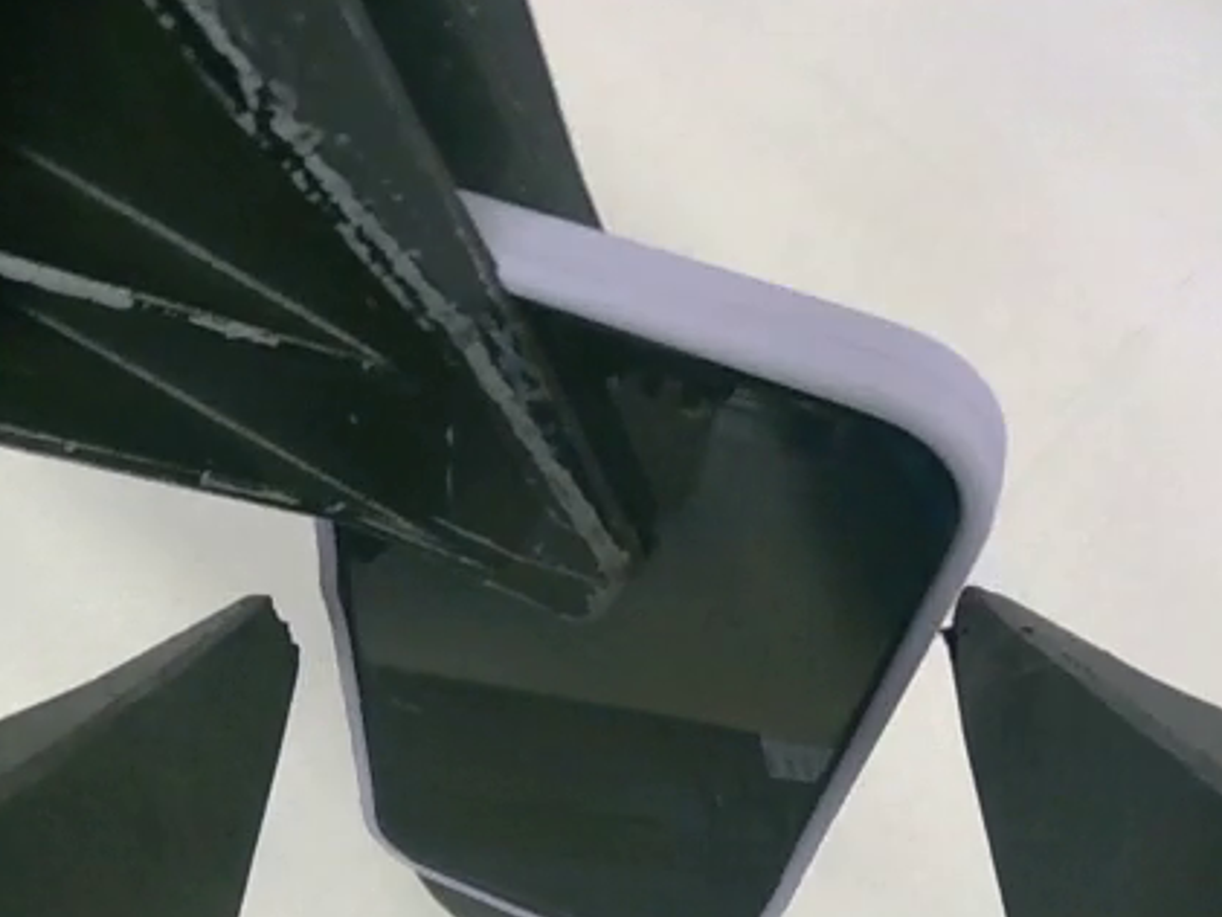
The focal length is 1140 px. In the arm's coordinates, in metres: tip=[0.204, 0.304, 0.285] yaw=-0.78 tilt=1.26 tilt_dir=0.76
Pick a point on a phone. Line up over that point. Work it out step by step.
Phone: pixel (625, 776)
Where the gripper would land: (622, 618)
Offset right in the picture ≈ 0.003 m
Offset up in the picture ≈ -0.017 m
Picture right, in the arm's axes = (cos(yaw), sin(yaw)) = (cos(-0.78), sin(-0.78)) = (0.711, -0.703)
Picture up, in the arm's axes = (-sin(yaw), cos(yaw)) = (0.703, 0.711)
Move = offset right · picture right + offset up · picture up = 0.003 · (0.711, -0.703) + (-0.017) · (0.703, 0.711) = (-0.010, -0.014) m
New position = tip + move = (0.204, 0.304) + (-0.010, -0.014) = (0.194, 0.290) m
Length of the move = √((-0.010)² + (-0.014)²) = 0.017 m
Lined up before the move (within 0.02 m)? 0.017 < 0.02, so yes
